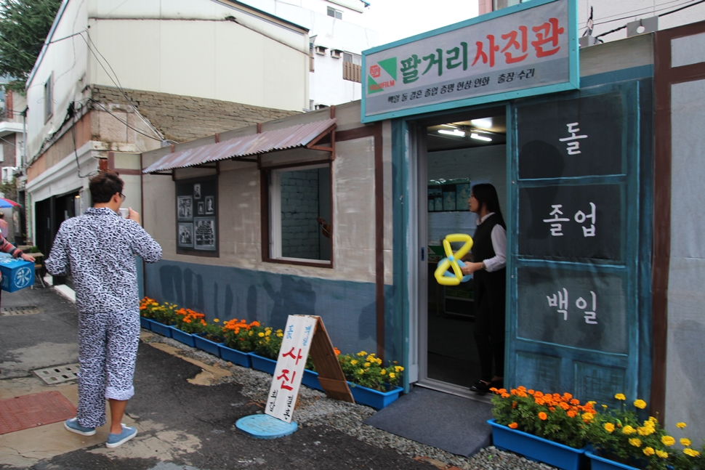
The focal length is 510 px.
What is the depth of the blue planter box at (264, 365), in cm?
595.3
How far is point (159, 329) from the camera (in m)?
8.047
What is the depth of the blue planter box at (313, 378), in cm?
540.2
